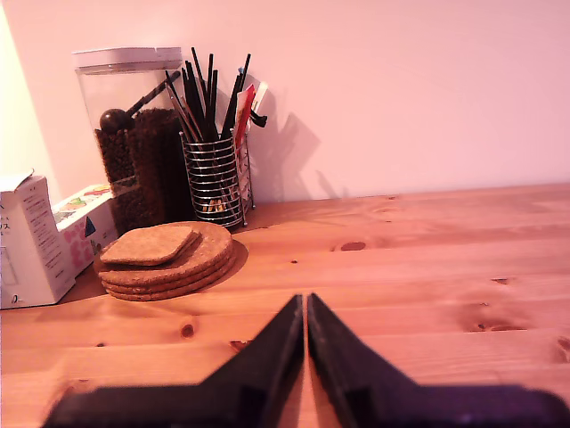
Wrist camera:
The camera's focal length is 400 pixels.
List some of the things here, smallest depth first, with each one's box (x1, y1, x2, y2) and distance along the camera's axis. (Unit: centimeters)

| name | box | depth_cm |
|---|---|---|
| white cardboard box | [0, 170, 75, 309] | 44.3 |
| round cork trivet | [106, 254, 237, 301] | 44.7 |
| round cork trivet | [102, 251, 233, 294] | 44.9 |
| round cork trivet | [99, 222, 232, 286] | 49.5 |
| red packet | [234, 85, 256, 150] | 52.5 |
| white cardboard box | [53, 185, 118, 276] | 52.6 |
| metal wire utensil holder | [180, 133, 255, 227] | 56.3 |

